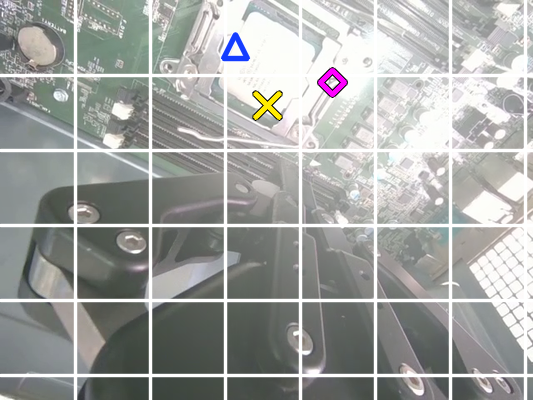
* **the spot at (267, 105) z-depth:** 184 millimetres
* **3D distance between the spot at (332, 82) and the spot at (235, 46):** 55 millimetres
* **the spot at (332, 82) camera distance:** 177 millimetres
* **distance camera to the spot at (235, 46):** 168 millimetres
